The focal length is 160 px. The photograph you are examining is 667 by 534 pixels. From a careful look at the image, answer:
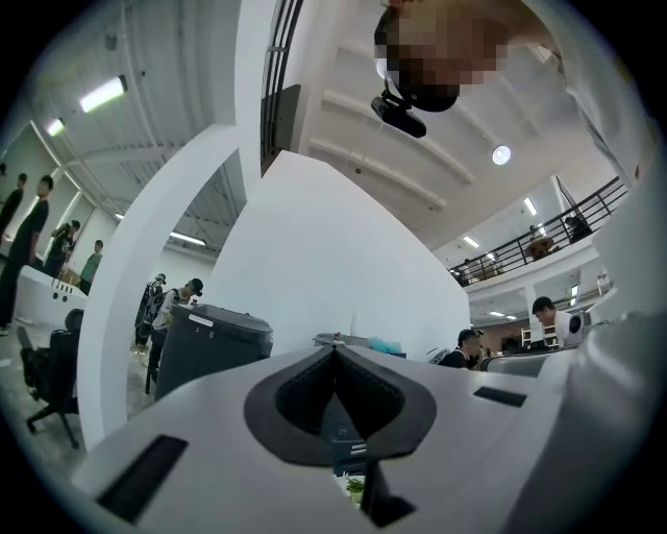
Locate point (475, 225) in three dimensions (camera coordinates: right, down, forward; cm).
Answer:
(517.6, -156.2, 444.7)

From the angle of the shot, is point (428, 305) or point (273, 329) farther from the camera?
point (428, 305)

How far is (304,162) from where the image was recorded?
2.38 m

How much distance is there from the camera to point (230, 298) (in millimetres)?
1393

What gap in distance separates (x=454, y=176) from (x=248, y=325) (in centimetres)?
698.8

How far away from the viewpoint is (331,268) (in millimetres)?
1851

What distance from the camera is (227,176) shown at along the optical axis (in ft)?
4.69

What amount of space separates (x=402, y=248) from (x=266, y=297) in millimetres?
2066

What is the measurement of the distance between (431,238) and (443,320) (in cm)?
531.4

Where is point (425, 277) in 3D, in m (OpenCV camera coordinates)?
(1.503, 0.145, 2.328)

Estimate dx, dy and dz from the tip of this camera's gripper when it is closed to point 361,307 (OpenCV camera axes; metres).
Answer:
(0.329, 0.396, 1.698)

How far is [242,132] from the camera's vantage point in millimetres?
1049

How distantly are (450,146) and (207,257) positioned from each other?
786.4 cm

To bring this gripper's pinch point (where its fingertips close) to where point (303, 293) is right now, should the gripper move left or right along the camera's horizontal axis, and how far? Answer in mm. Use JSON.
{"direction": "left", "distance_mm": 311}

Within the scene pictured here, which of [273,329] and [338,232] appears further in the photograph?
[338,232]

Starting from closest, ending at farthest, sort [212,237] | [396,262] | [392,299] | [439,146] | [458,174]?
[392,299] → [396,262] → [212,237] → [439,146] → [458,174]

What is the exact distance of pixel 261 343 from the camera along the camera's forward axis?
750 mm

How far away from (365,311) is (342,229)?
43.18 inches

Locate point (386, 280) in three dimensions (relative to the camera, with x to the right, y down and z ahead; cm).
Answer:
(71.9, 14.9, 204.6)

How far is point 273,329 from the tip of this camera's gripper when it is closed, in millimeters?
1552

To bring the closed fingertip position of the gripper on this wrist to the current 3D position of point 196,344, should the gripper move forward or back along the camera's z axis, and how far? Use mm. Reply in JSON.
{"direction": "forward", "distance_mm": 468}

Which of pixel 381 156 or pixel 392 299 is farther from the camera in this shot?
pixel 381 156

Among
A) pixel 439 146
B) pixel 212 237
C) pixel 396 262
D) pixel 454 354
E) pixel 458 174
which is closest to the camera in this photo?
pixel 454 354

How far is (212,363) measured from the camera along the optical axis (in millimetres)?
578

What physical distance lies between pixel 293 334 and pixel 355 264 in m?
1.10

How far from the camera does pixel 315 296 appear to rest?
1.68 meters

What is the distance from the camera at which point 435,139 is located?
3.48 m
